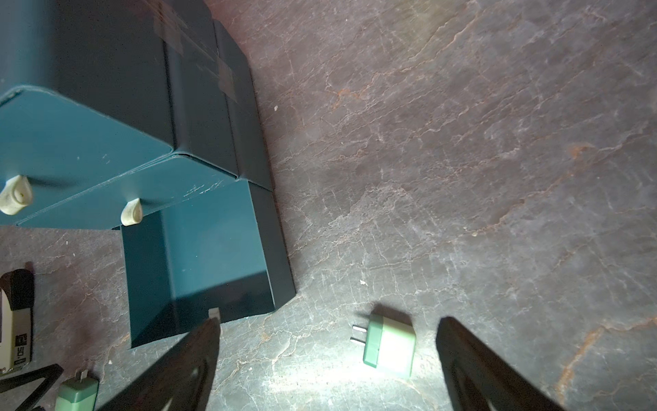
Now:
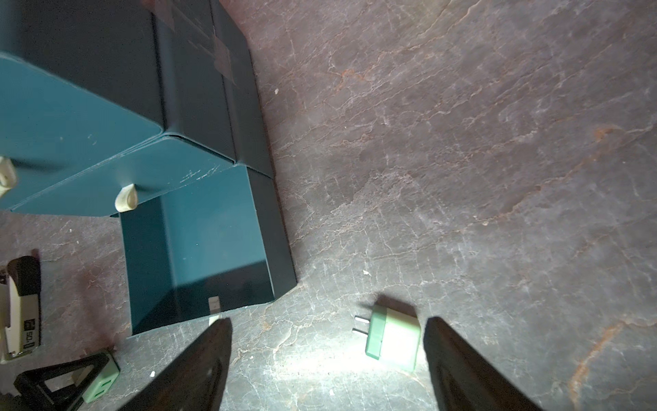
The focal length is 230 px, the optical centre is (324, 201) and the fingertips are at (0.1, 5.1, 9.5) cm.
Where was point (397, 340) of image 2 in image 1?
[394, 347]
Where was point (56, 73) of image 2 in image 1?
[83, 103]
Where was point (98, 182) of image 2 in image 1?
[105, 197]
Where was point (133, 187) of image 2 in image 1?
[139, 201]
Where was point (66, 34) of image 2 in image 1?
[91, 66]
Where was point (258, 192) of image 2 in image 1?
[258, 205]
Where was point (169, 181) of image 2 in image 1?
[173, 195]
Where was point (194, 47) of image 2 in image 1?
[200, 69]
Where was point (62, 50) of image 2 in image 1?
[88, 82]
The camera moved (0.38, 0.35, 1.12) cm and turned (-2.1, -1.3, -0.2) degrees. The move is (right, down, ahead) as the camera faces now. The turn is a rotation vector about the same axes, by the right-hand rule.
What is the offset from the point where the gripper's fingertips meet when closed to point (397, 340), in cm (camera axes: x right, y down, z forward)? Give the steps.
In image 1: (394, 347)
Lens distortion: small
Corrected for the turn = (394, 347) rotated by (2.1, 1.3, 0.2) degrees = (398, 337)
Disparity in y = 337 - 340 = -3 px, too small to triangulate
Depth ~ 21.4 cm
Right of the camera ~ 6.8 cm
Down from the camera ~ 12.0 cm
From the fingertips = (right, down, depth) - fingertips = (6.8, 12.0, 21.4) - (0.1, 5.1, 9.5) = (6.7, 6.9, 11.9) cm
Between the fingers? no
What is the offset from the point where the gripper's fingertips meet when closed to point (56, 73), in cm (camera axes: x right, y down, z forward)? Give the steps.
In image 1: (83, 103)
Lens distortion: small
Corrected for the turn = (83, 103) rotated by (2.1, 1.3, 0.2) degrees = (90, 94)
Disparity in x = 90 - 56 = 34 px
Pixels from centre = 90 - 324 = -234 px
Depth = (focal length * move right - pixels from centre * move ahead) / disparity = (230 * 0.38 - (-234) * 1.12) / 34 = (87.4 - (-262.08)) / 34 = 349.48 / 34 = 10.3 cm
Right of the camera ~ -12.0 cm
Down from the camera ~ -5.3 cm
From the fingertips = (right, down, depth) - fingertips = (-12.0, -5.3, 10.3) - (0.1, 5.1, 9.5) = (-12.1, -10.4, 0.8) cm
Between the fingers? no
